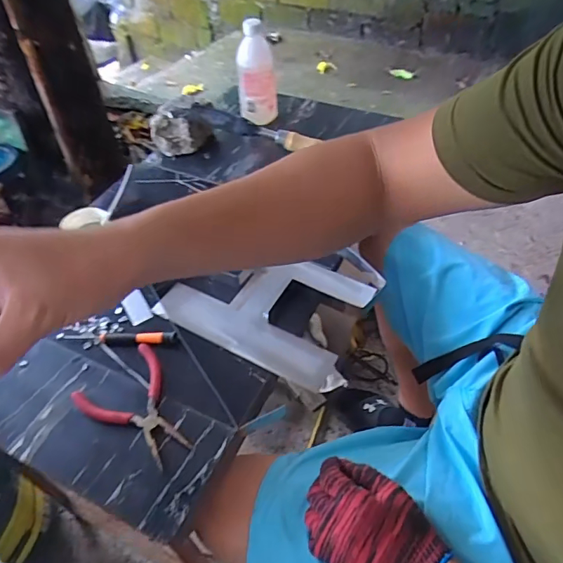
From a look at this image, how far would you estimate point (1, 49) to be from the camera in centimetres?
115.0

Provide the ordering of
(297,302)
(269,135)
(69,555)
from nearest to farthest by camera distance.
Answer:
1. (297,302)
2. (269,135)
3. (69,555)

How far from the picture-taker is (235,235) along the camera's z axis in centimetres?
35.6

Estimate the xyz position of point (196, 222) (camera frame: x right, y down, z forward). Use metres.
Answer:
(-0.061, -0.043, 0.333)

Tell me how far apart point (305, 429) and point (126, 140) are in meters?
1.23

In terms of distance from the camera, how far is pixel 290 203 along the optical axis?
38.2 centimetres

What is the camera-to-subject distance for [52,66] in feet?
4.12

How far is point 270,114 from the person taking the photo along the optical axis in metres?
0.91

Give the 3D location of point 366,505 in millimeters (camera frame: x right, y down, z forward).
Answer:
(84, 220, 456)

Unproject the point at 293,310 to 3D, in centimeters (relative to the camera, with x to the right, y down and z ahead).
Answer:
(1.7, 4.3, 68.8)

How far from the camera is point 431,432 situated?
57.7cm

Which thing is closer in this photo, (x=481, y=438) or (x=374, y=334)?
(x=481, y=438)

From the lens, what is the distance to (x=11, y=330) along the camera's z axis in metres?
0.26

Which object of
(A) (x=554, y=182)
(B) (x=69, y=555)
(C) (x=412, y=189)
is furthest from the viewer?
(B) (x=69, y=555)

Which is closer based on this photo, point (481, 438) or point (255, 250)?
point (255, 250)

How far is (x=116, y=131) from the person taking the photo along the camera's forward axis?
1683mm

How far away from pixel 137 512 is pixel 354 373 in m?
0.82

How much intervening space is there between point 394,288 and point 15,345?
61.7 centimetres

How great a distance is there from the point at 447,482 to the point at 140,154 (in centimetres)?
151.7

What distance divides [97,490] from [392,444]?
1.188ft

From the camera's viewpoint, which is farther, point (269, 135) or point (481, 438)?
point (269, 135)

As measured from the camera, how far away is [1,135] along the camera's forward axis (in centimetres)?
128.4

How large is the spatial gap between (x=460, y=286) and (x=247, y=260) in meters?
0.45
